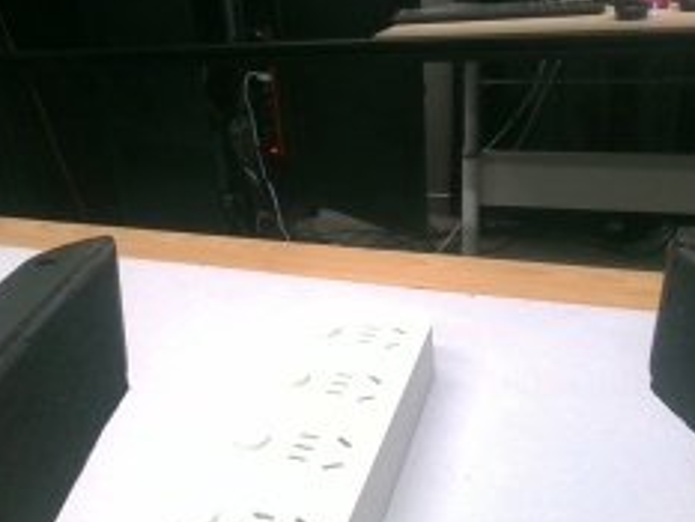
Query: Could you check if the point at column 52, row 454 is closer to the camera than 0.04 m?
Result: Nope.
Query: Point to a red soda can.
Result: There isn't a red soda can in this view.
Query: distance from camera to the strip at column 317, row 442 (m)?
Result: Depth: 0.26 m.
